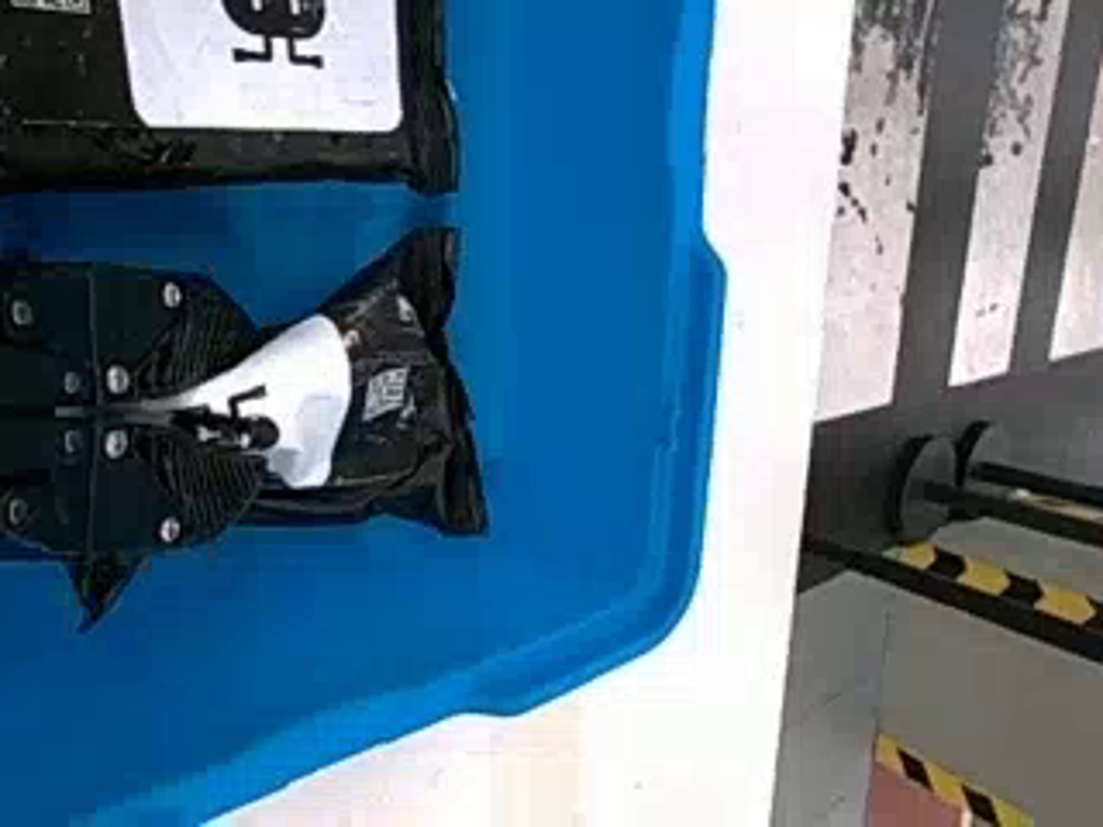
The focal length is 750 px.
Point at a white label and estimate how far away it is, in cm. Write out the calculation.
Pixel: (246, 63)
Opposite edges: (129, 67), (398, 67)
Apparent size = 398 - 129 = 269 px
Real size ≈ 6.3 cm
Distance from the camera = focal length * real size / apparent size = 750 * 6.3 / 269 = 17.6 cm
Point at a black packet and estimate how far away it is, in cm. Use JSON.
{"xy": [63, 94], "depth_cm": 14.8}
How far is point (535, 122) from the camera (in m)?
0.234
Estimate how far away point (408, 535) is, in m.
0.255
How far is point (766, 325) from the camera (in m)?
0.348
